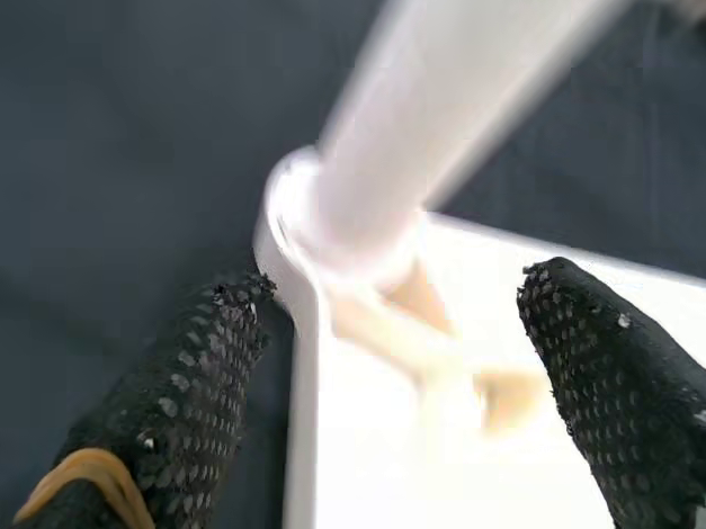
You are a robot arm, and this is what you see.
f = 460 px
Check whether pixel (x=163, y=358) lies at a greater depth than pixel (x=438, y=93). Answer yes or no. no
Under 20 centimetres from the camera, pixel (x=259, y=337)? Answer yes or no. yes
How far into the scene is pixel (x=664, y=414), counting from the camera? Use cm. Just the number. 6.1
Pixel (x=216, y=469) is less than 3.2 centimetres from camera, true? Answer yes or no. no
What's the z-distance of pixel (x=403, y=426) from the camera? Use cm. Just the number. 21.0
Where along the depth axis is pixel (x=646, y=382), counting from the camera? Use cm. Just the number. 6.6
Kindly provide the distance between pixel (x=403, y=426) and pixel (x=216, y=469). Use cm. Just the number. 15.6
